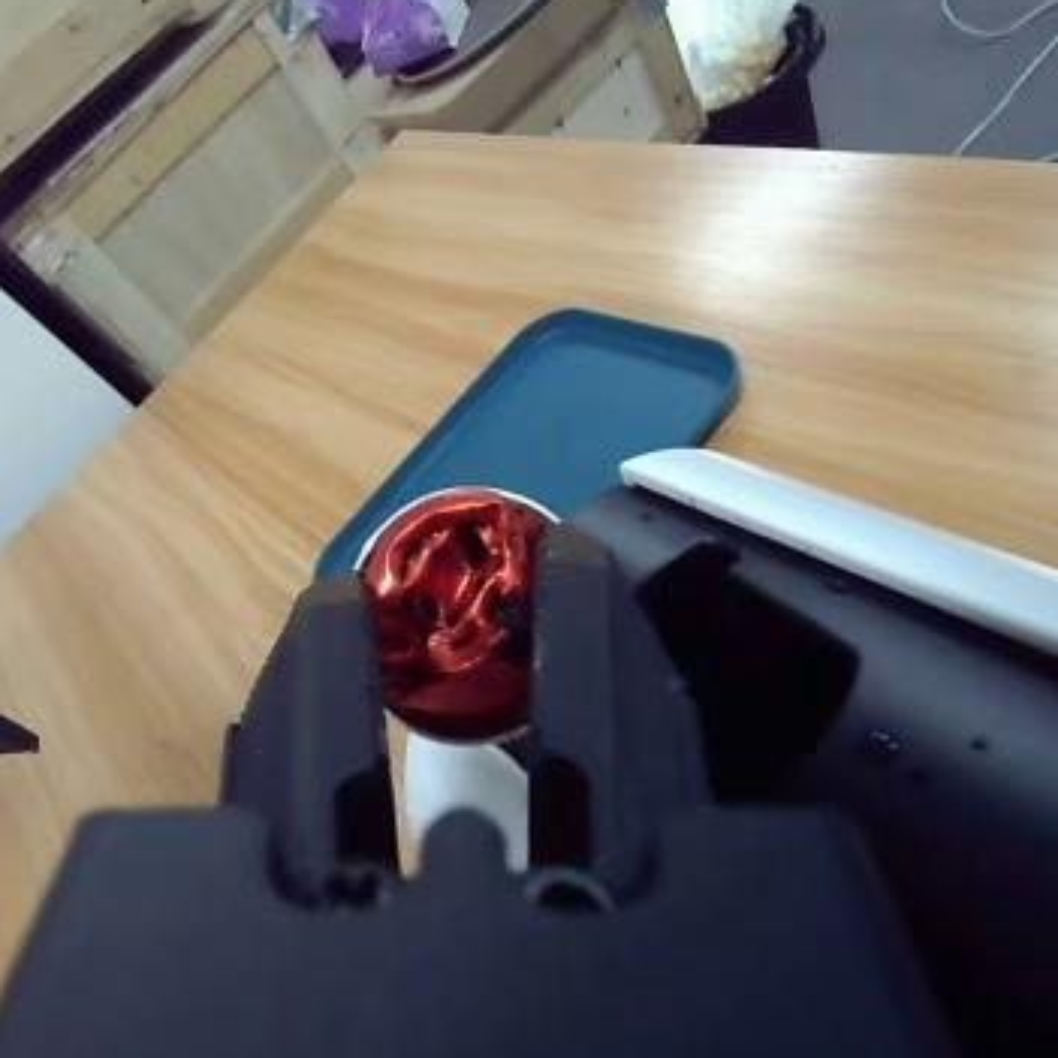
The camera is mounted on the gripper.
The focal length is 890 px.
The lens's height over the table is 0.326 m.
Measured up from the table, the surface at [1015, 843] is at 0.223 m.
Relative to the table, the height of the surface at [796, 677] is 0.218 m.
